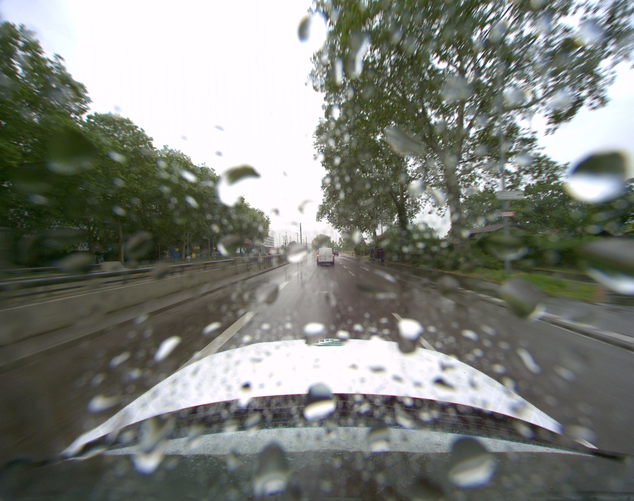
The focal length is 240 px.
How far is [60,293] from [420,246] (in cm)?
1817

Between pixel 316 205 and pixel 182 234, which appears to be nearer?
pixel 182 234

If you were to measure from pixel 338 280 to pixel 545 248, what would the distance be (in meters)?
13.3

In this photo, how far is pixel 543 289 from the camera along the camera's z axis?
7.47 metres

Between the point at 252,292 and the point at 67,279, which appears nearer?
the point at 67,279

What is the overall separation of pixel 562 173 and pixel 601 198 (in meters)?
9.02

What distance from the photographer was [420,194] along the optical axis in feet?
89.2

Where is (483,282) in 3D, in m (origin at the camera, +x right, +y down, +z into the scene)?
(7.35, 1.51, 10.73)

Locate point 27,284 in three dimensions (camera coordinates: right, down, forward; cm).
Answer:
(-498, 60, 402)

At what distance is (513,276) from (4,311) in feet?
44.7

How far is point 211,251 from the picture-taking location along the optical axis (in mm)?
54712

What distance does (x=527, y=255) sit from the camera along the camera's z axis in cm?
1541

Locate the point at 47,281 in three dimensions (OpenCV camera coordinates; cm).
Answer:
(-510, 59, 441)

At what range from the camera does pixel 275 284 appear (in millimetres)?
9367

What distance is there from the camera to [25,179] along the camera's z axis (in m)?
22.7

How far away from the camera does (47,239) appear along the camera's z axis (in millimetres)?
30114

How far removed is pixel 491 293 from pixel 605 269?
9.57 meters

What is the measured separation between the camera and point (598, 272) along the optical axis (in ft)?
33.9

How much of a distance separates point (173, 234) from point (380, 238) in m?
41.4

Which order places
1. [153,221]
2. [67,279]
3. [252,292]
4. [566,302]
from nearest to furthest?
[67,279]
[566,302]
[252,292]
[153,221]

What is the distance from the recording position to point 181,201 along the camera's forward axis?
35169 mm

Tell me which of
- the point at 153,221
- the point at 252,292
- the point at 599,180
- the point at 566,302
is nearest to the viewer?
the point at 566,302

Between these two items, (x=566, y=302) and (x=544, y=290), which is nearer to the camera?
(x=566, y=302)
